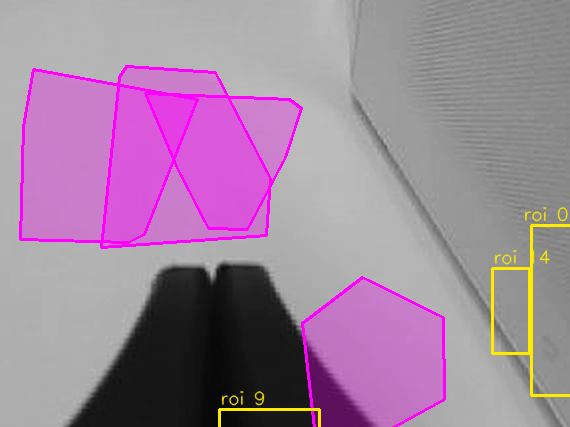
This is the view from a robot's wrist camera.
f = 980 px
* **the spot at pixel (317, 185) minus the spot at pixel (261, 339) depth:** 36.4 cm.
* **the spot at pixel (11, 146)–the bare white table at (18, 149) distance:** 0.5 cm.
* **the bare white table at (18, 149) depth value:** 47.8 cm.
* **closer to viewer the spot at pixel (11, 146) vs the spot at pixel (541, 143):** The spot at pixel (541, 143).
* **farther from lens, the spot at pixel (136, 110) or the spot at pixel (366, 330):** The spot at pixel (136, 110).
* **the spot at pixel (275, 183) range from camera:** 46.5 cm.
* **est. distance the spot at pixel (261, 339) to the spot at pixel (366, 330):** 32.3 cm.
